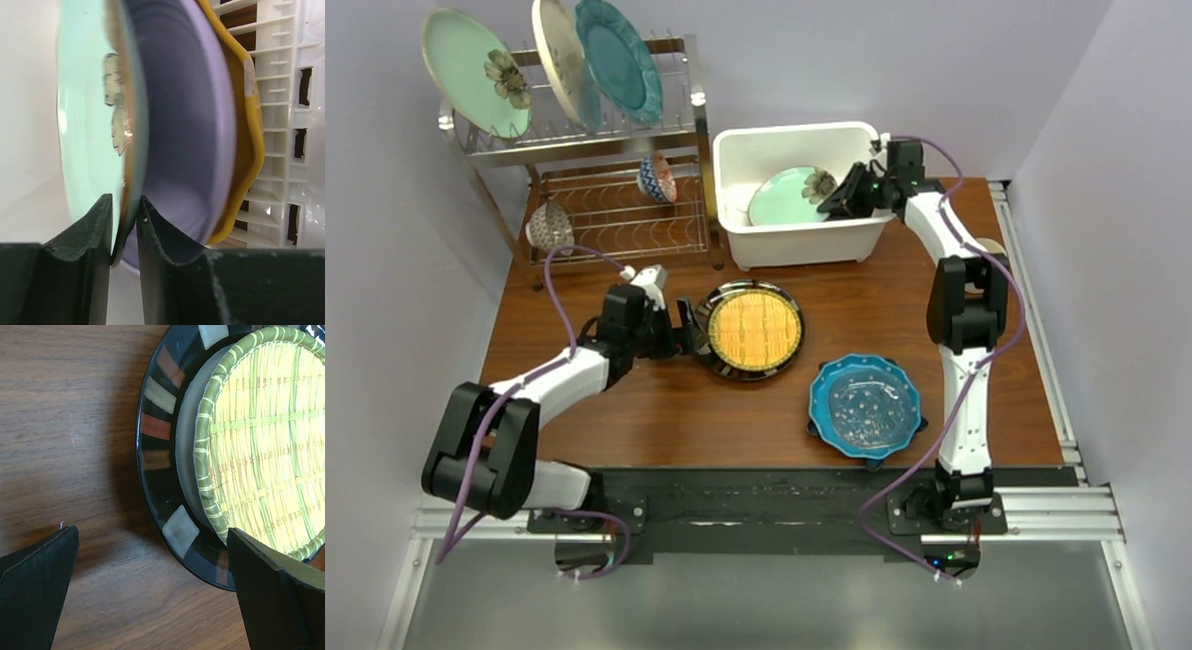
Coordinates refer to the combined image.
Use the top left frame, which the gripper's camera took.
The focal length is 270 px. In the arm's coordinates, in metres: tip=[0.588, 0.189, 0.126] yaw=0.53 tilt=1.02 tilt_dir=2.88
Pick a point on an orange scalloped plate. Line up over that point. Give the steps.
Orange scalloped plate: pixel (240, 101)
Going straight down, the gripper lands at: (166, 186)
Error right in the image ≈ 0.038 m
Error up in the image ≈ 0.052 m
Image right, in the arm's axes = (cos(yaw), sin(yaw)) = (cos(0.53), sin(0.53)) = (0.863, 0.506)
Image up, in the arm's axes = (-sin(yaw), cos(yaw)) = (-0.506, 0.863)
Move = error right * image right + error up * image up = 0.038 * (0.863, 0.506) + 0.052 * (-0.506, 0.863) = (0.006, 0.064) m
Goal = tip + move = (0.588, 0.189) + (0.006, 0.064) = (0.594, 0.253) m
Length of the move = sqrt(0.006^2 + 0.064^2) = 0.064 m
Lined up before the move (within 0.02 m)? 0.064 >= 0.02, so no
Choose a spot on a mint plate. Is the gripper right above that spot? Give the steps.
Mint plate: pixel (87, 122)
Going straight down, the gripper lands at: (166, 186)
Error right in the image ≈ -0.085 m
Error up in the image ≈ 0.037 m
Image right, in the arm's axes = (cos(yaw), sin(yaw)) = (cos(0.53), sin(0.53)) = (0.863, 0.506)
Image up, in the arm's axes = (-sin(yaw), cos(yaw)) = (-0.506, 0.863)
Move = error right * image right + error up * image up = -0.085 * (0.863, 0.506) + 0.037 * (-0.506, 0.863) = (-0.092, -0.011) m
Goal = tip + move = (0.588, 0.189) + (-0.092, -0.011) = (0.496, 0.178) m
Length of the move = sqrt((-0.092)^2 + (-0.011)^2) = 0.093 m
Lined up (within 0.02 m)? 0.093 >= 0.02, so no
